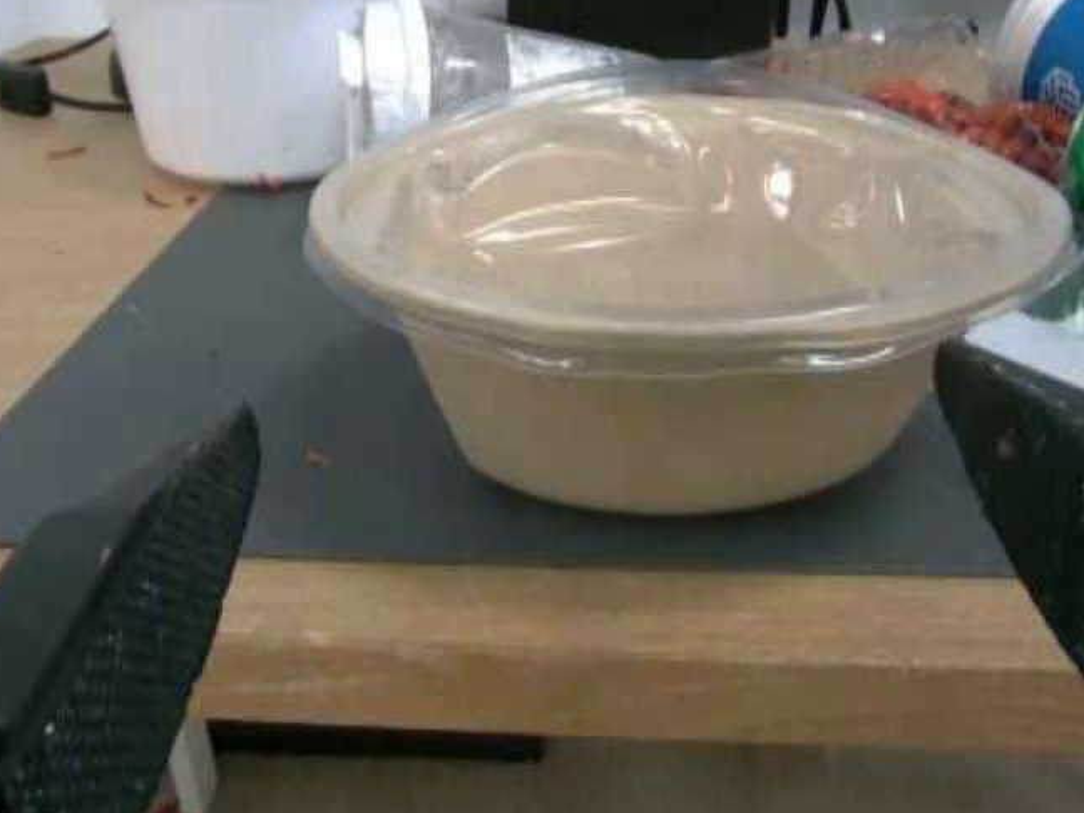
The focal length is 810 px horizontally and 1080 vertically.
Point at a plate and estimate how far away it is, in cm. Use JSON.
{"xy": [691, 271], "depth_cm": 26.2}
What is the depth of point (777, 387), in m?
0.191
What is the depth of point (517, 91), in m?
0.290
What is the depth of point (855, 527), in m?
0.229
